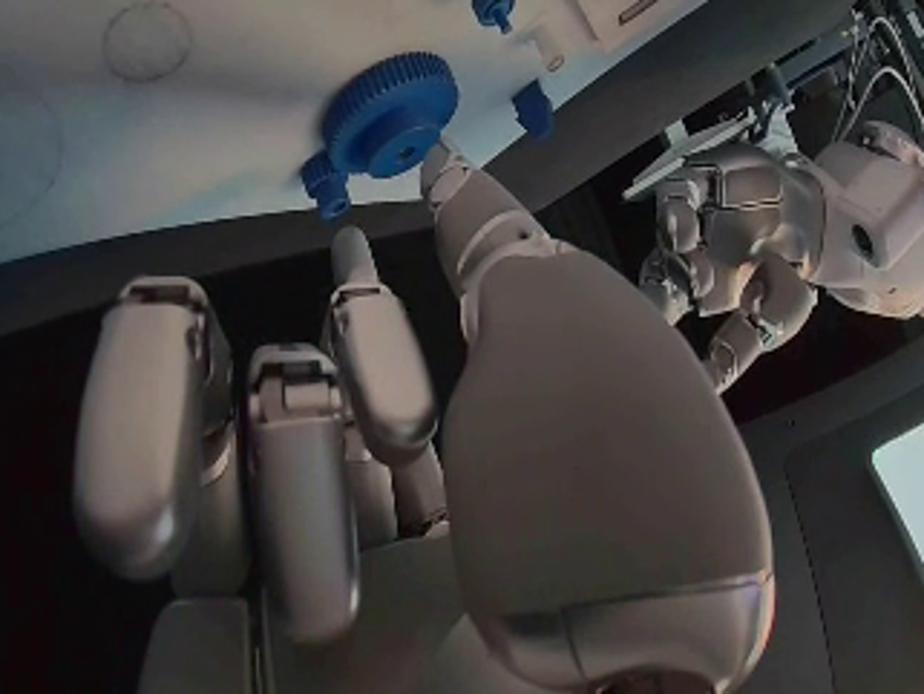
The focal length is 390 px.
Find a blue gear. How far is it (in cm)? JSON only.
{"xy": [384, 119], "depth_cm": 14.3}
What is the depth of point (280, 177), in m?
0.164
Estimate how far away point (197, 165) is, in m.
0.121
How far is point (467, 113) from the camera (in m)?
0.208
